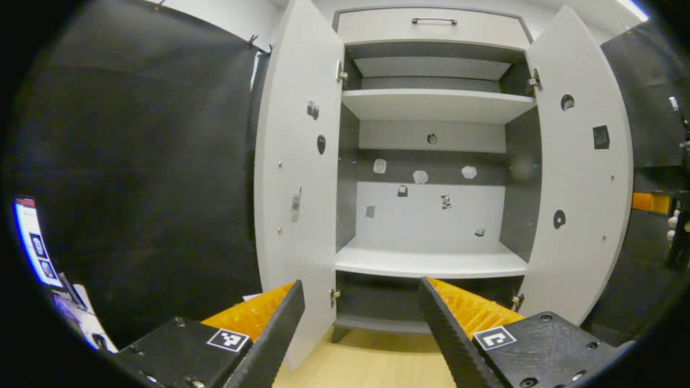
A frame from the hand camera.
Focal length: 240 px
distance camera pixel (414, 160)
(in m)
0.70 m.
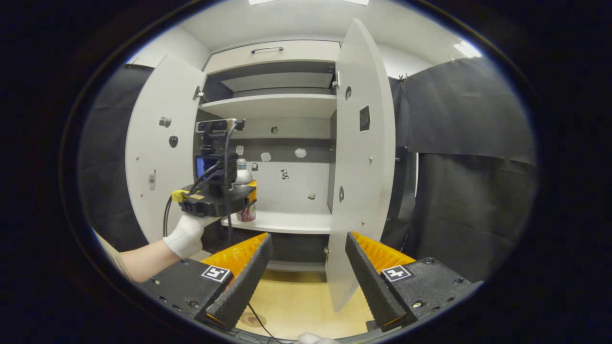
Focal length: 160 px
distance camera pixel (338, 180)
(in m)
0.38 m.
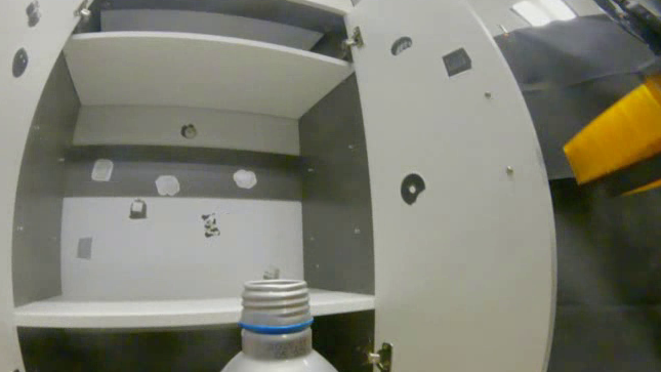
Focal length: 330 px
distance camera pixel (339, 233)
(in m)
0.55 m.
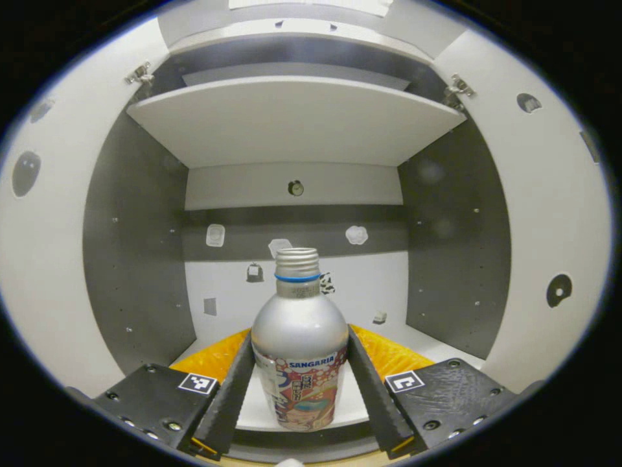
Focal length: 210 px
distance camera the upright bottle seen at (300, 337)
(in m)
0.09 m.
